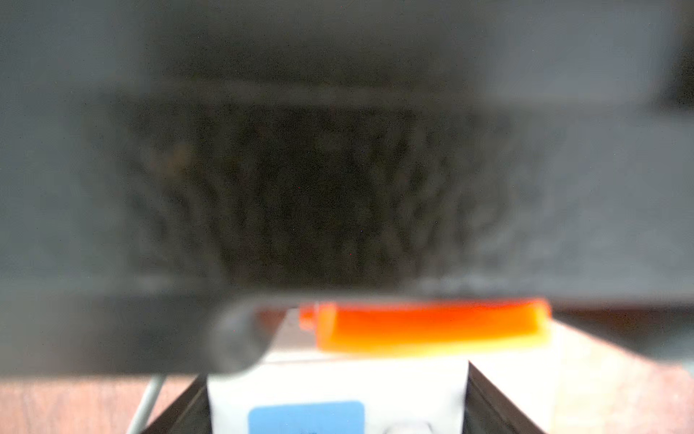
Question: Out of the point at (251, 391) and the point at (504, 374), which one is the farther away?
Answer: point at (504, 374)

Question: How far into the scene is the point at (511, 385), counting from the camera? (in centimeters) Round it. Just the number.
Answer: 11

Question: how far between the point at (249, 397) and the point at (511, 385)
(in centimeters) Round it. Just the number.
Answer: 11

Question: Along the viewing direction, how far away is the point at (249, 397)? (in centimeters) Round it. Just the number.
Answer: 7

Question: What distance is the point at (332, 379) from the camera at? (in centimeters) Round it. Just the number.
Answer: 7

